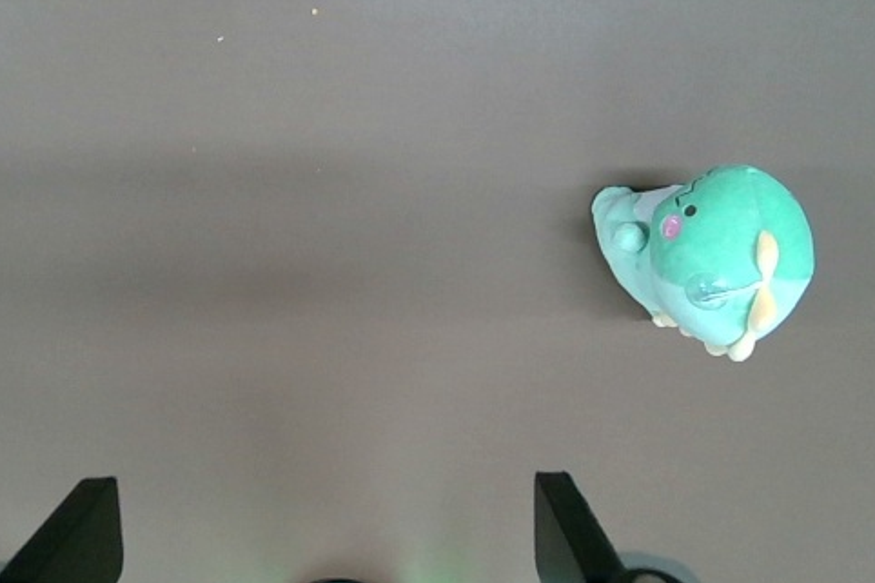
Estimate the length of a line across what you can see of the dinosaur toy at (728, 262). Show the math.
Actual size ≈ 13.5 cm
Edges: (655, 189), (785, 319)
Size in the image = sqrt((785 - 655)^2 + (319 - 189)^2) = 184 px
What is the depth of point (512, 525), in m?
0.704
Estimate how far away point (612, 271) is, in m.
0.634
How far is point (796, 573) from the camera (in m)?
0.710
